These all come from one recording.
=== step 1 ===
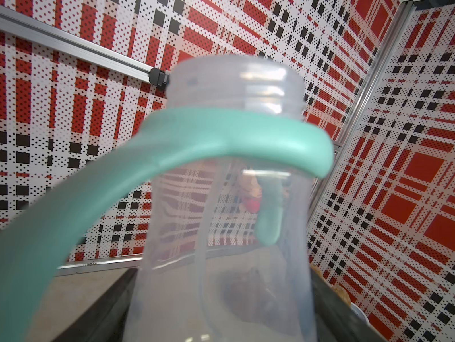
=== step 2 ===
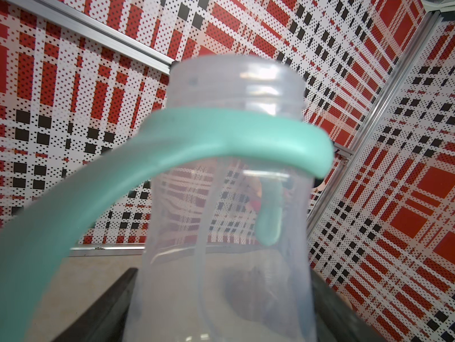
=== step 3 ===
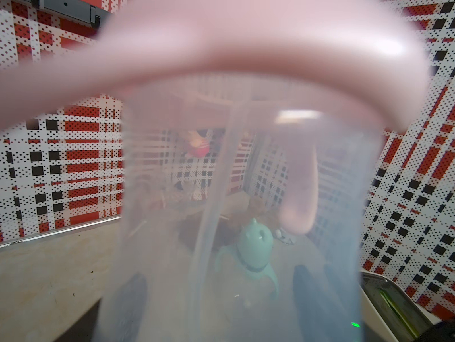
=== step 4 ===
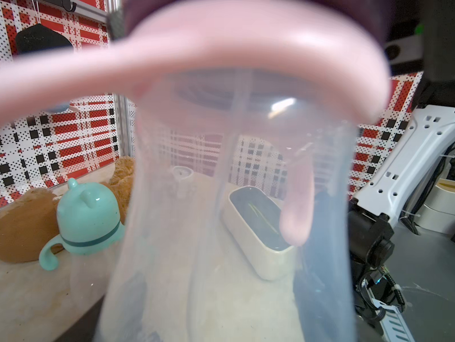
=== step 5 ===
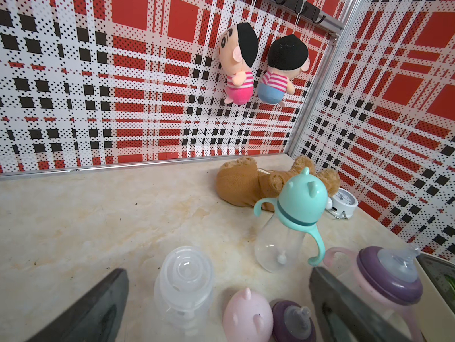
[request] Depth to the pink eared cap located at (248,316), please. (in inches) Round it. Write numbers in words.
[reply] Ten inches
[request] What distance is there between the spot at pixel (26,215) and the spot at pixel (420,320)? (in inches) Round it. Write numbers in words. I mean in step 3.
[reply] Thirty-five inches
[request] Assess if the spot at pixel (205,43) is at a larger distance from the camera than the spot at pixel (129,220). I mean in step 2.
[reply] No
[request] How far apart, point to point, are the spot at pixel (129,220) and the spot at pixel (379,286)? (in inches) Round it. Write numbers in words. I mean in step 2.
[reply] Thirty-four inches
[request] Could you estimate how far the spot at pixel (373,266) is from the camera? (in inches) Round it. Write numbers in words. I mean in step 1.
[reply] Twenty-eight inches
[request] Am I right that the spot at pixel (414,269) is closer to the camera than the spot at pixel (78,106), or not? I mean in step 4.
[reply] Yes
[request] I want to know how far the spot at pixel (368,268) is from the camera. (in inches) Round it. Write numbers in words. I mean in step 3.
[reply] Twenty-seven inches
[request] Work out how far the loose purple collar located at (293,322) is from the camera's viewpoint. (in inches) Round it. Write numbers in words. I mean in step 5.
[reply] Eleven inches
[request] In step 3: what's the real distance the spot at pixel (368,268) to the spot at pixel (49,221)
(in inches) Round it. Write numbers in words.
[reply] Thirty-eight inches
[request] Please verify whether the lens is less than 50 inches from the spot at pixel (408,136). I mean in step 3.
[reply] Yes
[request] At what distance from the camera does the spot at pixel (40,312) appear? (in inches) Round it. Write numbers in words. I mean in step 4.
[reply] Ten inches
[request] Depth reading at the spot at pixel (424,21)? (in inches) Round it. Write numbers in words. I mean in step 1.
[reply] Twenty-six inches
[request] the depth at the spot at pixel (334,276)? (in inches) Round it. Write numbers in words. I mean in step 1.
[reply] Thirty-two inches
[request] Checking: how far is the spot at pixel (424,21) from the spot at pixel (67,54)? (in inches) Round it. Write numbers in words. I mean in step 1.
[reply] Forty-one inches
